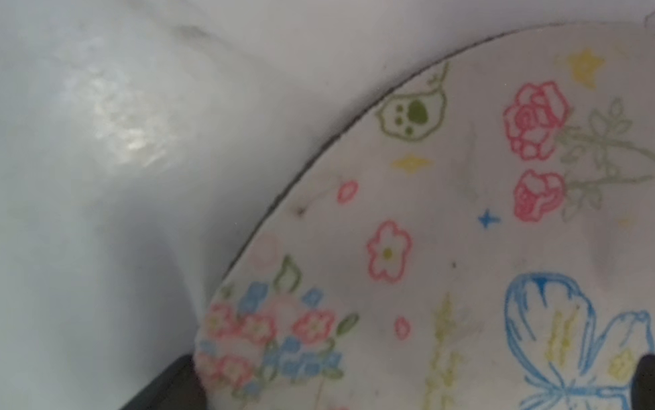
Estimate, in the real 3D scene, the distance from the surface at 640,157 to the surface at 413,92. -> 5.6 cm
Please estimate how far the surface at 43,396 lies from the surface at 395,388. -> 6.9 cm
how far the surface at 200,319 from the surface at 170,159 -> 3.1 cm
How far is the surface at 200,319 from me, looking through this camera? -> 10.2 cm
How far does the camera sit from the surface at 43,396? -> 10.8 cm
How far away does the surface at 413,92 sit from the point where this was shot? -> 8.5 cm
